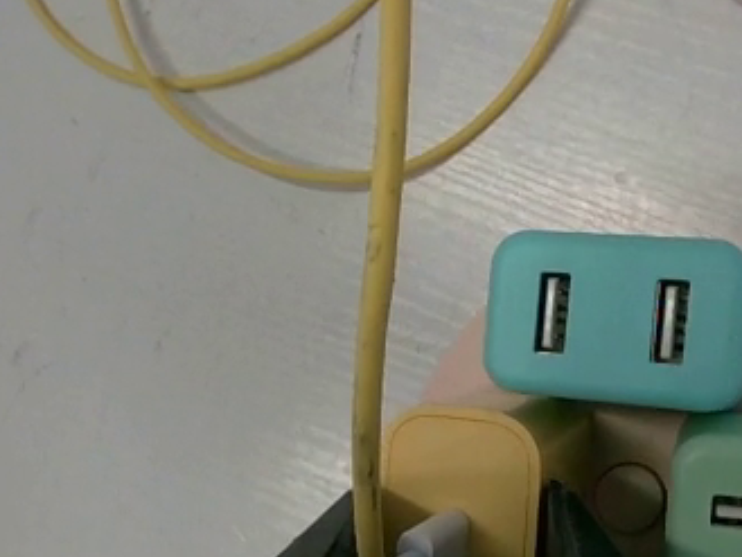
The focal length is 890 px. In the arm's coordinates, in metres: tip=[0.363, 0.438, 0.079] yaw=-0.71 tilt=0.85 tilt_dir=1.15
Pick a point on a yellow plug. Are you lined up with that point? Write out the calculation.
Yellow plug: at (458, 472)
Where the gripper would land if it went straight down: (461, 513)
Error right in the image: about 0.002 m
Error up in the image: about 0.008 m
Image right, in the arm's axes = (cos(yaw), sin(yaw)) = (cos(-0.71), sin(-0.71)) = (0.758, -0.652)
Image up, in the arm's axes = (-sin(yaw), cos(yaw)) = (0.652, 0.758)
Move = error right * image right + error up * image up = 0.002 * (0.758, -0.652) + 0.008 * (0.652, 0.758) = (0.007, 0.005) m
Goal = tip + move = (0.363, 0.438) + (0.007, 0.005) = (0.370, 0.443) m
Distance to move = sqrt(0.007^2 + 0.005^2) = 0.009 m
Lined up (within 0.02 m)? 0.009 < 0.02, so yes
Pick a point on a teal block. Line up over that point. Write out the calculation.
Teal block: at (621, 319)
Where the gripper would land if it went straight down: (461, 513)
Error right in the image: about 0.027 m
Error up in the image: about 0.033 m
Image right, in the arm's axes = (cos(yaw), sin(yaw)) = (cos(-0.71), sin(-0.71)) = (0.758, -0.652)
Image up, in the arm's axes = (-sin(yaw), cos(yaw)) = (0.652, 0.758)
Move = error right * image right + error up * image up = 0.027 * (0.758, -0.652) + 0.033 * (0.652, 0.758) = (0.042, 0.007) m
Goal = tip + move = (0.363, 0.438) + (0.042, 0.007) = (0.405, 0.445) m
Distance to move = sqrt(0.042^2 + 0.007^2) = 0.043 m
Lined up before moving (within 0.02 m)? 0.043 >= 0.02, so no
